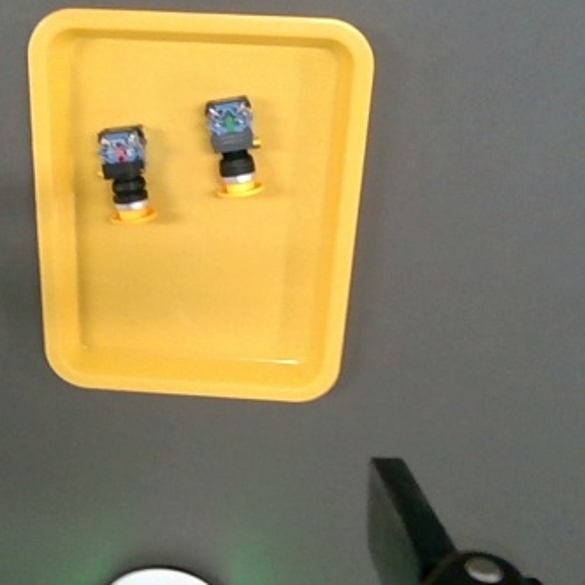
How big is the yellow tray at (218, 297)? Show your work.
Actual size: about 33.2 cm
Edges: (187, 392), (202, 15)
Size in pixels = sqrt((202 - 187)^2 + (392 - 15)^2) = 377 px
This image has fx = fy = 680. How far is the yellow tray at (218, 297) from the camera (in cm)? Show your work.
Depth = focal length * actual size / size in pixels = 680 * 33.2 / 377 = 59.9 cm
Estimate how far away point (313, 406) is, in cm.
65.6
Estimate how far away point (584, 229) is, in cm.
57.7
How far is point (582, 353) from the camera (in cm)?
61.6
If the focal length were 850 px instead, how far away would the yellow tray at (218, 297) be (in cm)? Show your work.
Depth = focal length * actual size / size in pixels = 850 * 33.2 / 377 = 74.9 cm
